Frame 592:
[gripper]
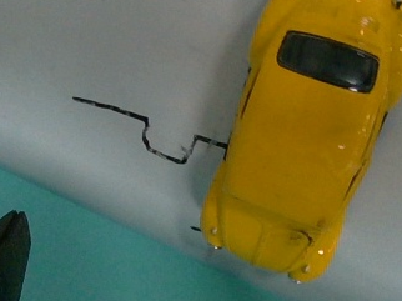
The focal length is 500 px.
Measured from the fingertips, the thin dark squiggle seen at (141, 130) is 9.6 cm away.
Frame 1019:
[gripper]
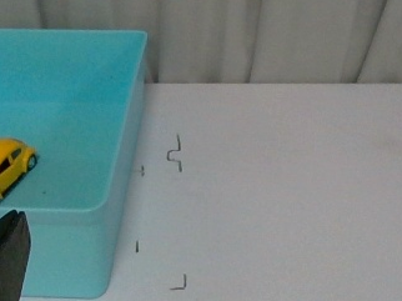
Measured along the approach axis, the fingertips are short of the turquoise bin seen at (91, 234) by 17.1 cm.
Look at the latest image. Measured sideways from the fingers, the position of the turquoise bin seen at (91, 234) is 6.6 cm to the left.
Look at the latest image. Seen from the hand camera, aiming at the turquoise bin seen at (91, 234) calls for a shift down.
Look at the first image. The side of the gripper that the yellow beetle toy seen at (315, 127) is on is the right.
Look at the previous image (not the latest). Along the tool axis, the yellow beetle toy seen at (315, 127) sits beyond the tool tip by 3.5 cm.
